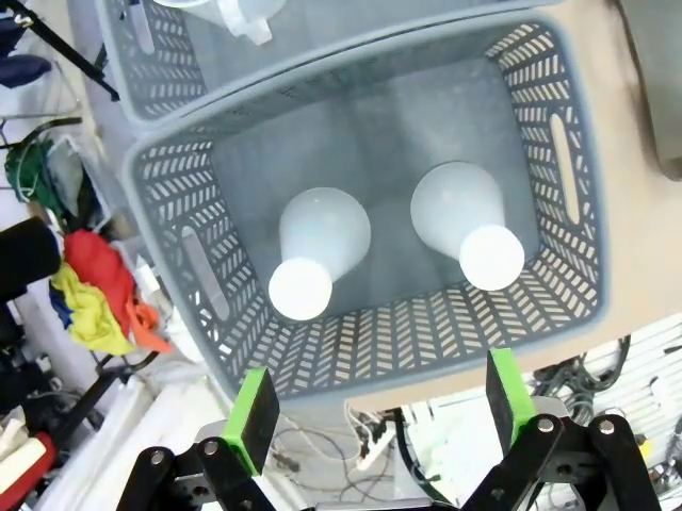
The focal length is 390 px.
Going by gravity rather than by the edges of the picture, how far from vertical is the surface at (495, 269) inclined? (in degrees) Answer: Approximately 87 deg.
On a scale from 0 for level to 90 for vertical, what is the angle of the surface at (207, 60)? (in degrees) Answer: Approximately 3 deg.
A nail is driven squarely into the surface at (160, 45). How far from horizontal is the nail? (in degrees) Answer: Approximately 3 deg.
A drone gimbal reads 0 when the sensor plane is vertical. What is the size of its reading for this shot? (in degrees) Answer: Approximately 70 deg.
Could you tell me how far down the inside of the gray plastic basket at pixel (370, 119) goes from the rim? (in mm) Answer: Approximately 120 mm.
